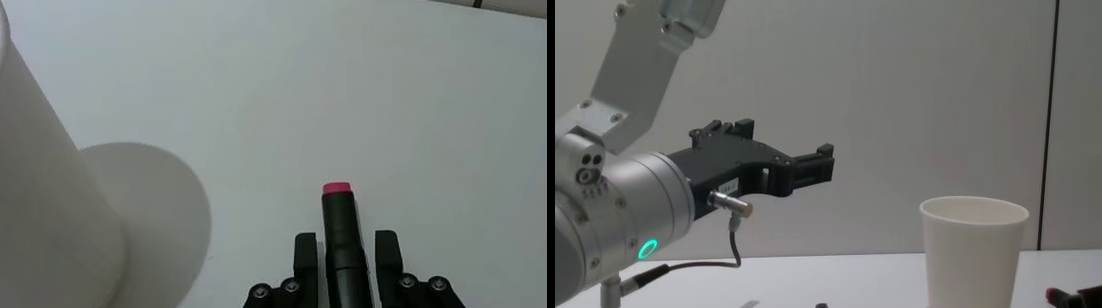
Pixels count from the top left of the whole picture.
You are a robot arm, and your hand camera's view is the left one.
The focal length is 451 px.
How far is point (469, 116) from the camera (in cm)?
22.7
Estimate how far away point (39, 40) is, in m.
0.255
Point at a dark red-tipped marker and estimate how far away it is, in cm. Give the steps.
Location: (339, 205)
Edge pixels: (326, 264), (364, 259)
Span in pixels = sqrt((364 - 326)^2 + (264 - 259)^2) = 38 px
Actual span ≈ 1.3 cm
Distance = focal length * actual span / span in pixels = 451 * 1.3 / 38 = 15.4 cm
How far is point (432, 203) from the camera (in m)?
0.200
